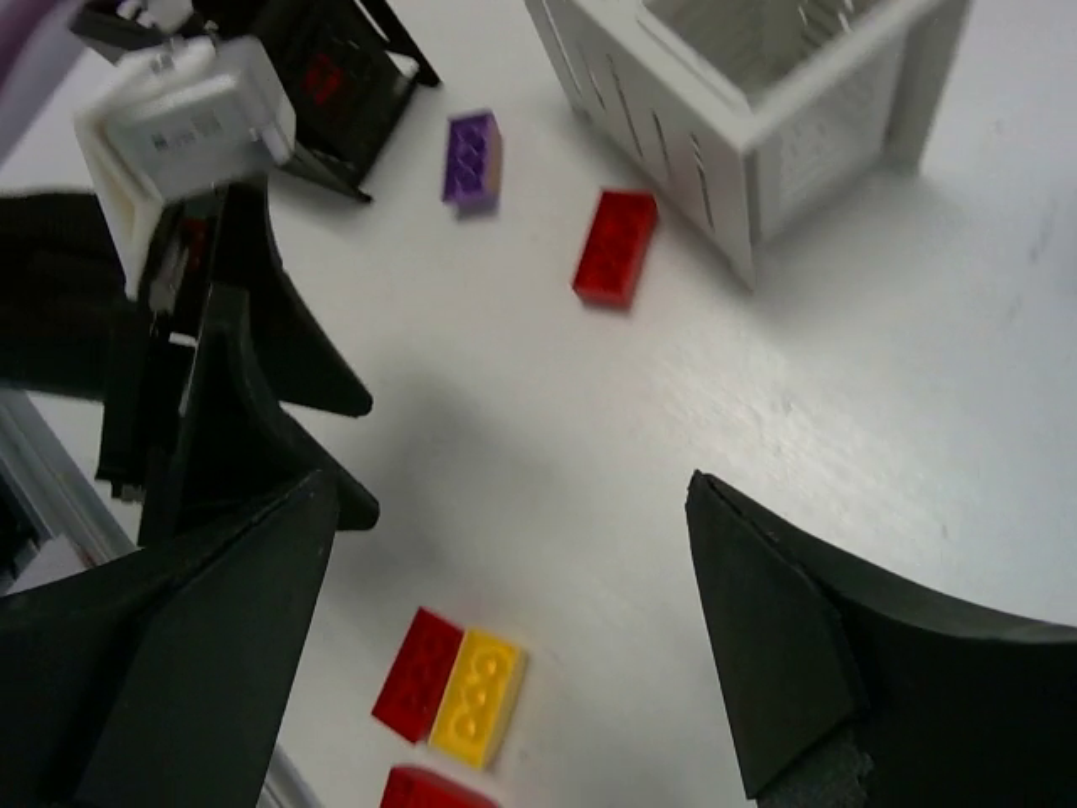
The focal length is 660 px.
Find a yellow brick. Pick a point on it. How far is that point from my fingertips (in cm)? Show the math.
Where the fingertips would meet: at (511, 487), depth ~ 14.9 cm
Yellow brick: at (488, 672), depth ~ 34.1 cm
Forward = object depth - fingertip depth = 34.1 - 14.9 = 19.2 cm
Right of the fingertips ~ -2.0 cm
Down from the fingertips ~ 11.7 cm
Straight-line distance = sqrt(forward**2 + right**2 + down**2) = sqrt(19.2**2 + (-2.0)**2 + 11.7**2) = 22.6 cm
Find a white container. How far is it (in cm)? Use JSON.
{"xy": [753, 108], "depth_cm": 24.7}
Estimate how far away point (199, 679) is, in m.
0.091
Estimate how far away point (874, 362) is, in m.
0.332
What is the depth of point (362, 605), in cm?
39.9
